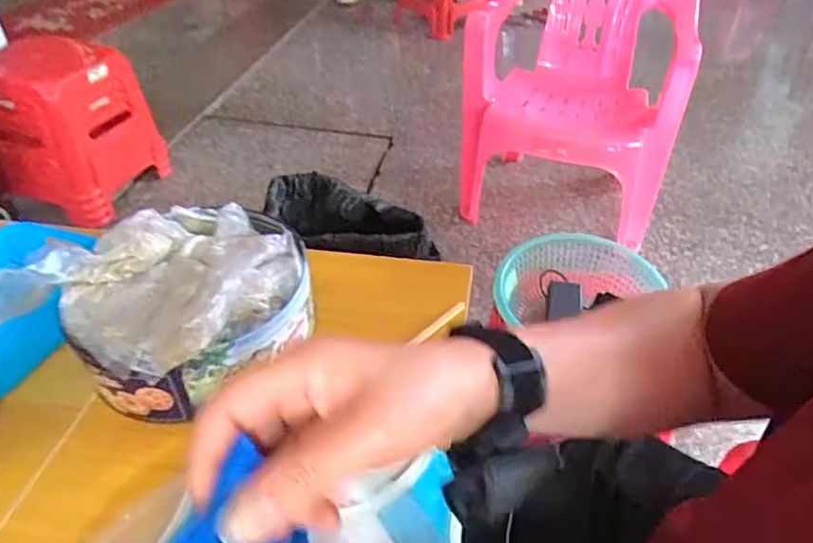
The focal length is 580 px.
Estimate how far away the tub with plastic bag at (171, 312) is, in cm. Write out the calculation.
Endpoints: (59, 312), (314, 312)
True span ≈ 21.8 cm
Span in pixels = 314 − 59 = 255 px
Distance from the camera = focal length × true span ÷ span in pixels = 580 × 21.8 ÷ 255 = 49.6 cm
